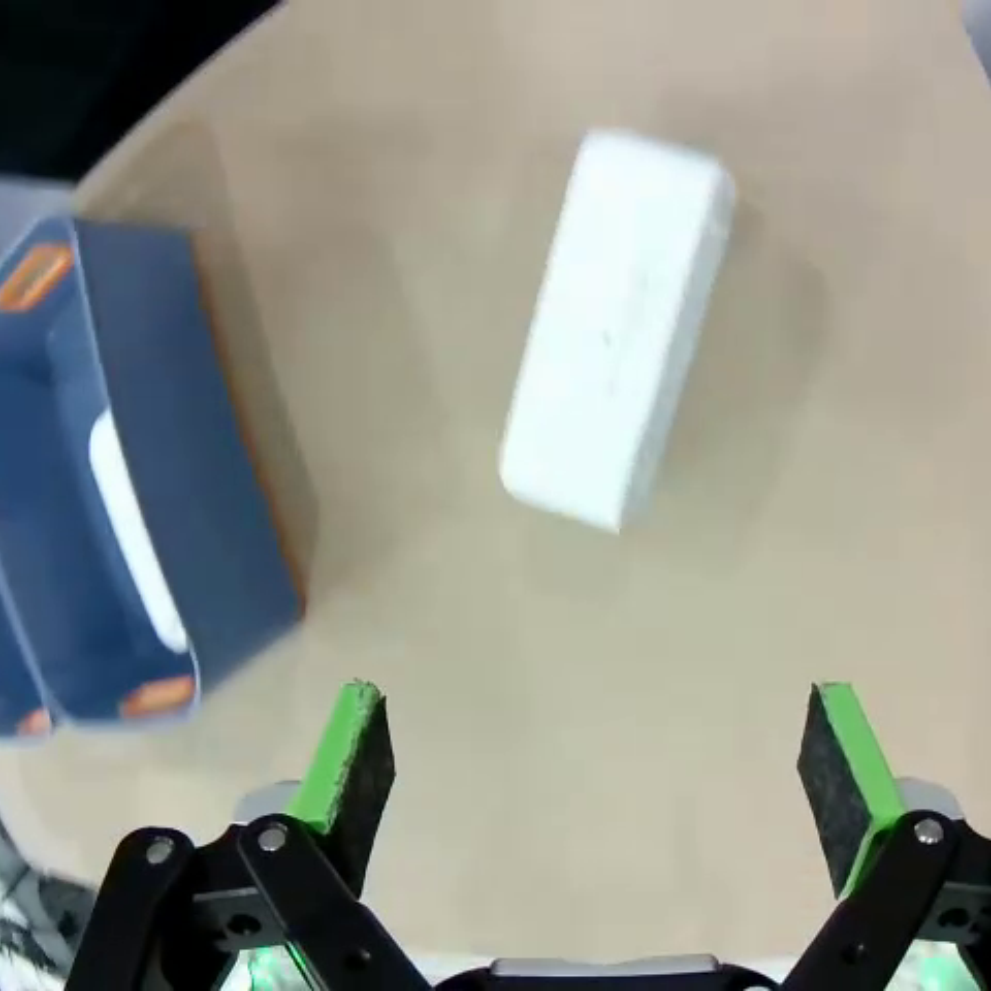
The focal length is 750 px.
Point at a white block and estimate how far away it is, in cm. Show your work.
Location: (620, 389)
Edges: (564, 515), (667, 145)
Size in the image = √((667 − 564)² + (515 − 145)²) = 384 px
True size ≈ 13.5 cm
Depth = focal length × true size / size in the image = 750 × 13.5 / 384 = 26.4 cm
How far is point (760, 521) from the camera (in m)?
0.315
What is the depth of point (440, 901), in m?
0.441
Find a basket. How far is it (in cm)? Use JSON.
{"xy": [199, 475], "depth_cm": 36.2}
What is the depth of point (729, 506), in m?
0.319
